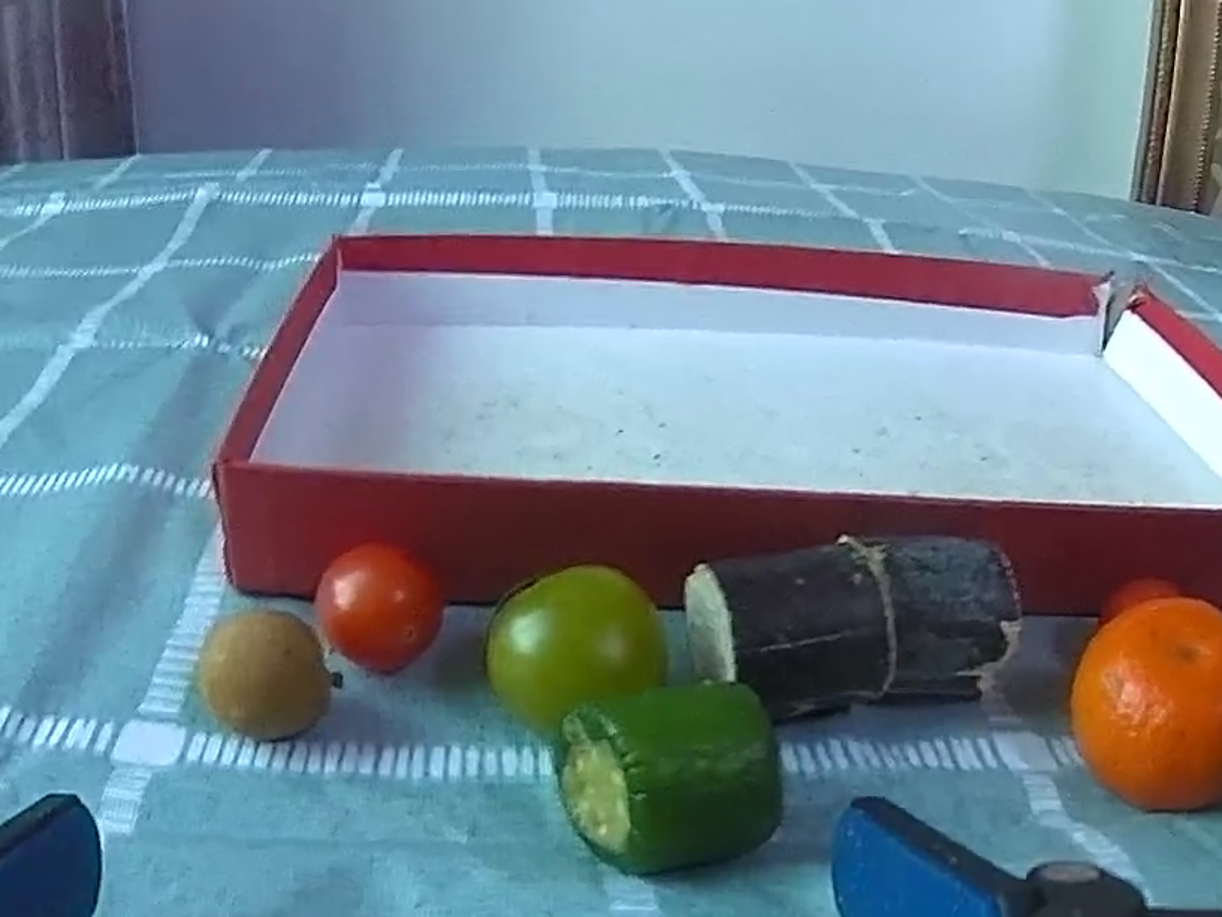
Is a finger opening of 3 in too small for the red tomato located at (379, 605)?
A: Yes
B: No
B
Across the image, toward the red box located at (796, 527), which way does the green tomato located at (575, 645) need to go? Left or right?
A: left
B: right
B
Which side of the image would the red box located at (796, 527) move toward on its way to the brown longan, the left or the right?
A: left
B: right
A
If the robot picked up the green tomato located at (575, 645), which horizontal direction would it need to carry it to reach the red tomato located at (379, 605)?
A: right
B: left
B
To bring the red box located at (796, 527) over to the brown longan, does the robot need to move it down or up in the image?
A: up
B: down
B
